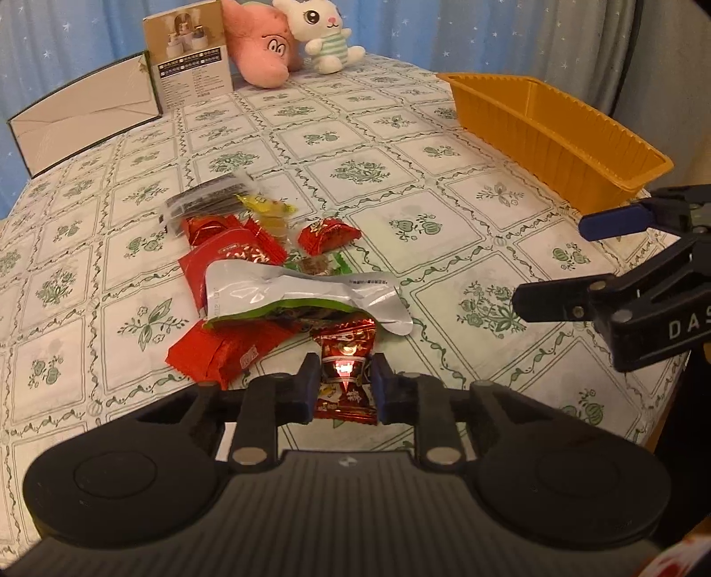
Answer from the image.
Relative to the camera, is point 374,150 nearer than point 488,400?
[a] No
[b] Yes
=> [a]
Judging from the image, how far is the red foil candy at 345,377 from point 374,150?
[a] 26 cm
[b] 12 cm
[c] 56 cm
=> [a]
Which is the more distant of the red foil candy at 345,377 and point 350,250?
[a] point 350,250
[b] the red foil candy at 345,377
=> [a]
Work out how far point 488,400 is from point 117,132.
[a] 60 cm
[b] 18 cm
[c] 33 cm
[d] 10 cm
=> [a]
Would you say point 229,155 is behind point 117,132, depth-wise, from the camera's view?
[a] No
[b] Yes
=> [a]
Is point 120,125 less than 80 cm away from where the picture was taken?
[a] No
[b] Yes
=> [b]
